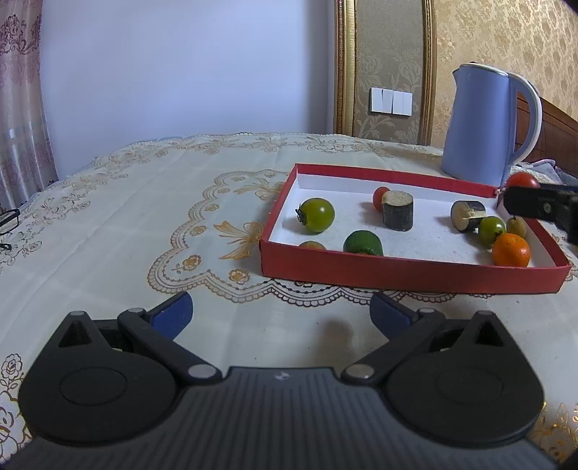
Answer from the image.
If this photo were mirrored left to right, would the part of the box located at (397,277) end up on the left half?
Answer:
Yes
To set a sponge in the opposite half of the image from the part of the box located at (397,277), should the robot put it in the right or left half?
Answer:
Left
